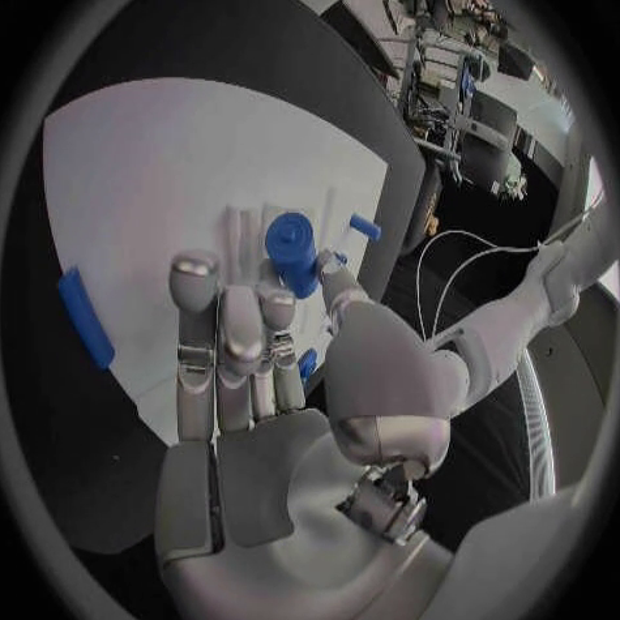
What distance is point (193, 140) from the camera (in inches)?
2.70

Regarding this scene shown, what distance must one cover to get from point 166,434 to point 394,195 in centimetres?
52.3

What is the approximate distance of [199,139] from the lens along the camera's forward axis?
70 mm

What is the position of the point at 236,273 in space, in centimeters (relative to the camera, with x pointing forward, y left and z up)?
(13.7, 6.1, 2.4)

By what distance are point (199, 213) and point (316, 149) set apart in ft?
0.370

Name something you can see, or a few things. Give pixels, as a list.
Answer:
- blue bar (84, 317)

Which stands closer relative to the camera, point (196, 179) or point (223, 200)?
point (196, 179)

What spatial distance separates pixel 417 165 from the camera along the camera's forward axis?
38.8cm

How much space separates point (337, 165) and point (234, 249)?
0.132 m

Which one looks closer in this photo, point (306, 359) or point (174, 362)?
point (174, 362)

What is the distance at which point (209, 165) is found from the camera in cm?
8.3

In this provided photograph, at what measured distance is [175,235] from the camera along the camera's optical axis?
0.284 ft

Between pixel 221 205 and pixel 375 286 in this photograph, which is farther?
pixel 375 286

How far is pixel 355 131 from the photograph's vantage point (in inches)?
6.48

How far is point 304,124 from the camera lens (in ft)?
0.378

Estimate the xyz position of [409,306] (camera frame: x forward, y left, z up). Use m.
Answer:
(1.622, -1.009, 0.031)

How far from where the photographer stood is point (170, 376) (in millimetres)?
122

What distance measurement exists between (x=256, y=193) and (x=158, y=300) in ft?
0.310
